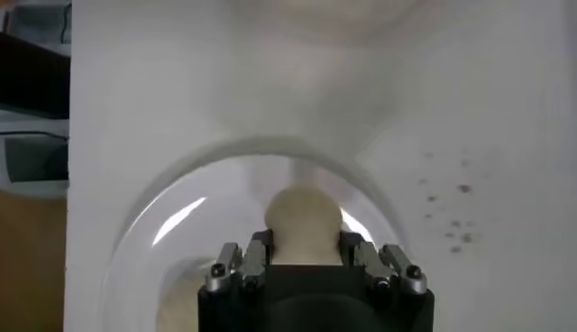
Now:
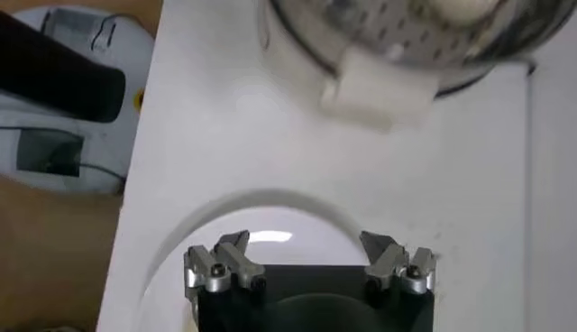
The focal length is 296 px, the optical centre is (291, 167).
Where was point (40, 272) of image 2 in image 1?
[61, 281]
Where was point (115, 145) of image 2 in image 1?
hidden
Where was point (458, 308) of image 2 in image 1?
[494, 249]
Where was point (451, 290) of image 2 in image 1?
[482, 227]
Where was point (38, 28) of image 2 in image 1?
[2, 32]
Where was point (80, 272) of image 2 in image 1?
hidden
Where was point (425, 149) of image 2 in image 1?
[426, 60]
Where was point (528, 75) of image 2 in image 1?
out of view
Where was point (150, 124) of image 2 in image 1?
[86, 85]
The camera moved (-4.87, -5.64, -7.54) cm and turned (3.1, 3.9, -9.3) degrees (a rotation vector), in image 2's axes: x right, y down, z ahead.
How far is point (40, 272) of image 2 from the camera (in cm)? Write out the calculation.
Same point in image 1: (61, 281)
Lens distortion: small
With the camera's turn undone = (61, 281) rotated by (-3.1, -3.9, 9.3) degrees = (3, 263)
Disparity in x = 3 - 40 = -37 px
Pixels from centre = 3 - 291 = -288 px
Depth = (focal length × move right - pixels from centre × move ahead) / disparity = (296 × (-4.87) - (-288) × (-7.54)) / (-37) = (-1441.52 - 2171.52) / (-37) = -3613.04 / (-37) = 97.6 cm
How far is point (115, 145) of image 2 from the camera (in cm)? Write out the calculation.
Same point in image 1: hidden, so can't triangulate
Depth ≈ 84.8 cm
